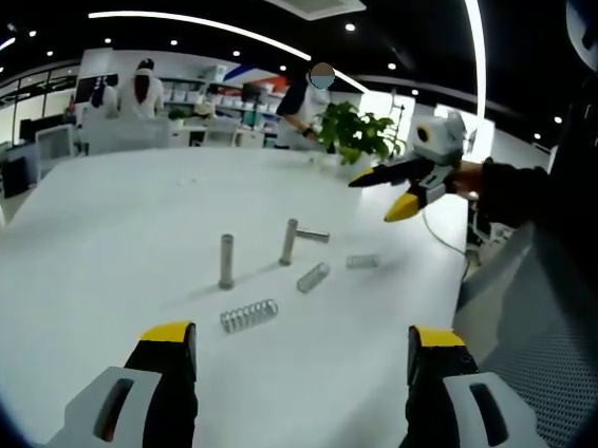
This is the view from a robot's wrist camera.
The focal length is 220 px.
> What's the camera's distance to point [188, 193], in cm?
43.3 cm
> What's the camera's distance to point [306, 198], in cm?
55.3 cm
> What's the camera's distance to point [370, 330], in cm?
19.7 cm
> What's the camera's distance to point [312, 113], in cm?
145.2 cm
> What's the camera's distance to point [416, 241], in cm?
43.0 cm
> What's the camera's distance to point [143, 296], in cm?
17.2 cm
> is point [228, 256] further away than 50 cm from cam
No
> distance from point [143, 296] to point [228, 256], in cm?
10.0 cm
